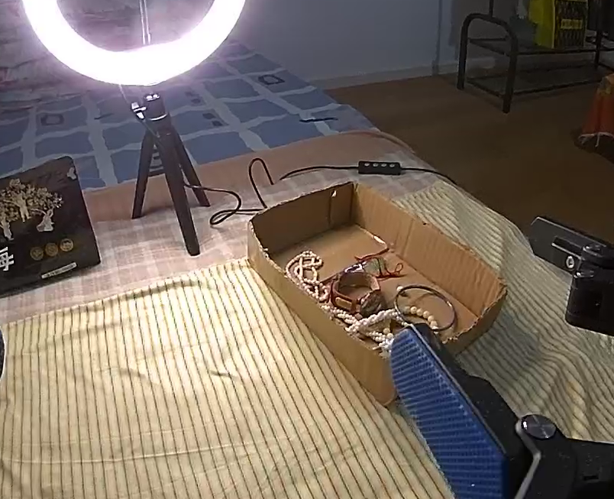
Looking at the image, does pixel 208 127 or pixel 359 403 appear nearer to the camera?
pixel 359 403

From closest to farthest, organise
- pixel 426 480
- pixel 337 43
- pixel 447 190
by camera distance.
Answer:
pixel 426 480, pixel 447 190, pixel 337 43

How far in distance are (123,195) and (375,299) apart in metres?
0.426

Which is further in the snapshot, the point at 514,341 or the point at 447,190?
the point at 447,190

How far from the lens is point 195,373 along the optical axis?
0.435 metres

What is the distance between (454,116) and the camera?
6.130 ft

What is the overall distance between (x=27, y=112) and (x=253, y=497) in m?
1.122

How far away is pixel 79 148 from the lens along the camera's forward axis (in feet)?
2.795

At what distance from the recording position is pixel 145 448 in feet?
1.195

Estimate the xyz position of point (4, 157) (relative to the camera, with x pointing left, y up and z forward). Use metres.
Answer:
(0.623, 0.185, 0.822)

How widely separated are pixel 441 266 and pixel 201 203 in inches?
14.00

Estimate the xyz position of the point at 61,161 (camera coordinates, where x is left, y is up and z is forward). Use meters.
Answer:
(0.276, 0.097, 0.475)

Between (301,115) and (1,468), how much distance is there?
874 mm

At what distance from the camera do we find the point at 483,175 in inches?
58.18

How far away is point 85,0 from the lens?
0.984 metres

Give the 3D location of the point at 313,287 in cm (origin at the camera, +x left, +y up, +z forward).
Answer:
(-0.8, -4.2, 52.9)

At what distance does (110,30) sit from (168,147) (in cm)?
16.3

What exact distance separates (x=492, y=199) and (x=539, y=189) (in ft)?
0.677

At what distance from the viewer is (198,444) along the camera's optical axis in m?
0.373

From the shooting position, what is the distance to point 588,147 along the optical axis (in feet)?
5.356

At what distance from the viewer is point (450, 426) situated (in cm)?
9.2

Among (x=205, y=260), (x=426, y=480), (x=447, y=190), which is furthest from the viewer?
(x=447, y=190)

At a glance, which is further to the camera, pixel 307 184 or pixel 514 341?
pixel 307 184
